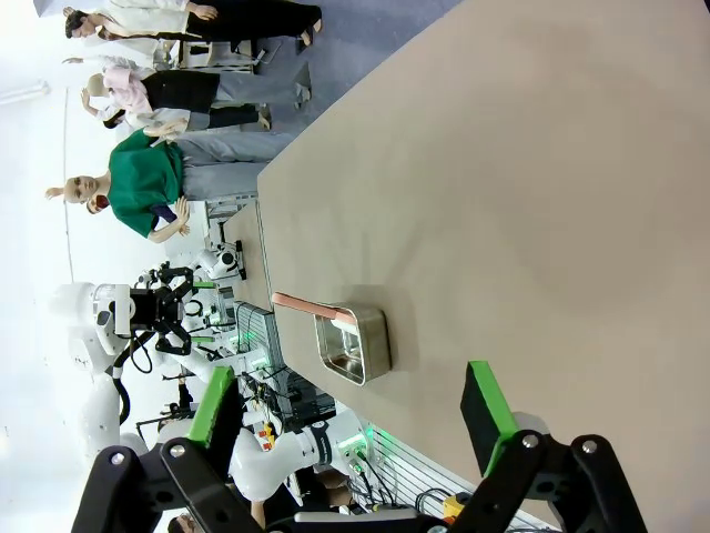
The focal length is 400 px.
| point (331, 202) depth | 74.9 centimeters. |
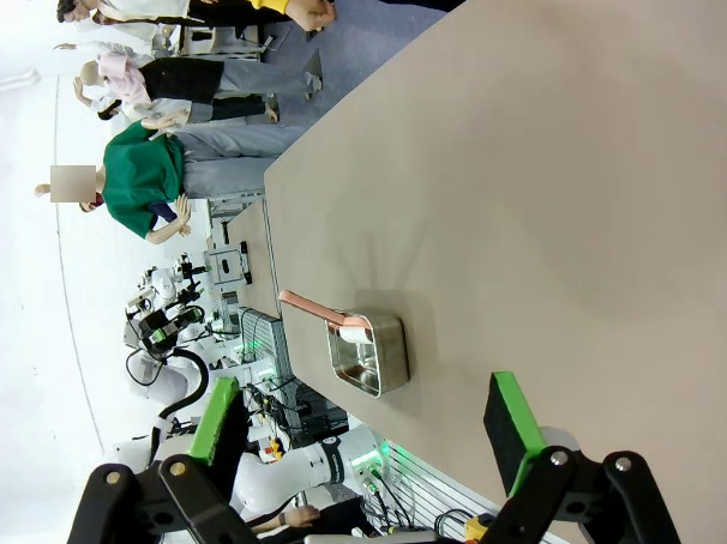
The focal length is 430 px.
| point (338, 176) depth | 75.3 centimeters. |
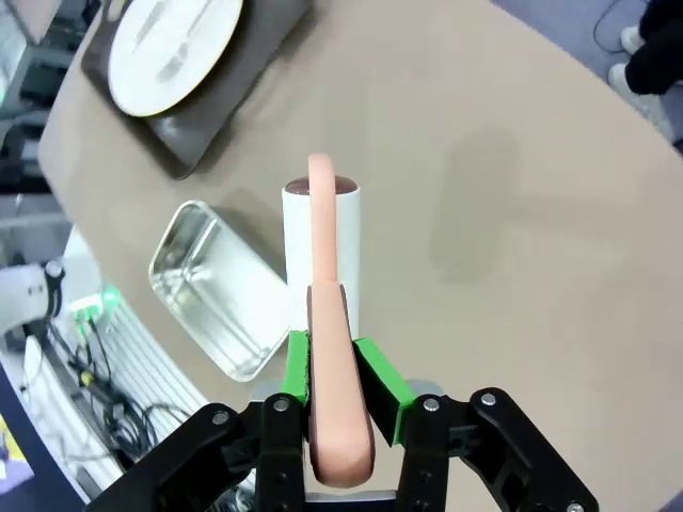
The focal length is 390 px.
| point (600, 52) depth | 96.2 centimeters. |
